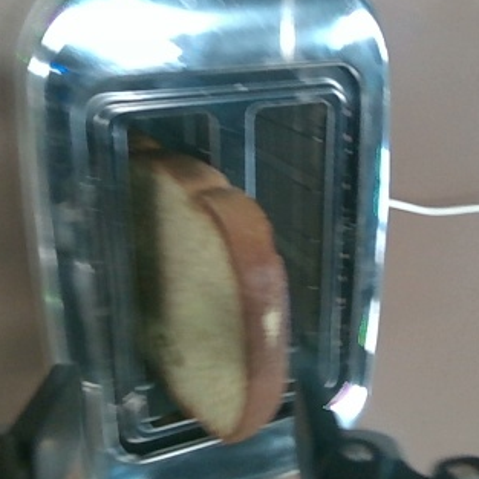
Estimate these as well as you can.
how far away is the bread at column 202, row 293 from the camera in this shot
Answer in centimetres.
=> Approx. 22.0 cm
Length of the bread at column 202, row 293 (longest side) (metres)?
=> Approx. 0.109 m
